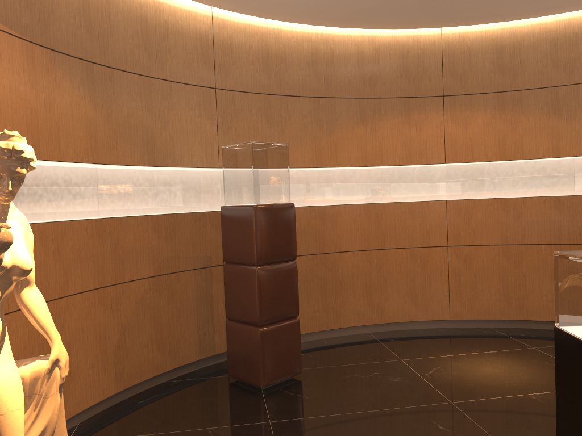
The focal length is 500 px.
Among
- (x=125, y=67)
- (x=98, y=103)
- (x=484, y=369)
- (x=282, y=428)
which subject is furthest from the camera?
(x=484, y=369)

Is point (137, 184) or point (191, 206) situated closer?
point (137, 184)

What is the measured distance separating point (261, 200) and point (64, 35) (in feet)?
6.00

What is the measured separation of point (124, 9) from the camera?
3984 mm

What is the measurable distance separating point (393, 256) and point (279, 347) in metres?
2.02

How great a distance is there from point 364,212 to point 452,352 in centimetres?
169

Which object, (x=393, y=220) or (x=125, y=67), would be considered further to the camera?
(x=393, y=220)

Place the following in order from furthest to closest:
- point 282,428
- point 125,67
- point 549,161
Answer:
point 549,161
point 125,67
point 282,428

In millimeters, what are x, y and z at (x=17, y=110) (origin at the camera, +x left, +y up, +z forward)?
(1667, 658, 3077)

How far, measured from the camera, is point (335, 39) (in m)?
5.39

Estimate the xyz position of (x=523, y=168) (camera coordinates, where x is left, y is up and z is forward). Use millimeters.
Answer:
(-2511, 530, 5437)

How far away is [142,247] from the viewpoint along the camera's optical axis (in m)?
4.11

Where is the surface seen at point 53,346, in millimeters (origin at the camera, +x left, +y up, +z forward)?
(1006, -542, 2131)

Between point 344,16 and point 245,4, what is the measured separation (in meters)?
1.02

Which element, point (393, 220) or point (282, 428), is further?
point (393, 220)

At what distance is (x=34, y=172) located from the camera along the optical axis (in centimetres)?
320

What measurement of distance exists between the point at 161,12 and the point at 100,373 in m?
2.97

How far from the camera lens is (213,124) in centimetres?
470

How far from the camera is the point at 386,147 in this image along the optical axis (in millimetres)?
5551

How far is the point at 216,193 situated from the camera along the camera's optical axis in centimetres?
473

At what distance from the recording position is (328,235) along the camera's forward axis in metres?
5.41

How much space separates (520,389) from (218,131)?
3.36 metres

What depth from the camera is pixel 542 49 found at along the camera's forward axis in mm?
5316
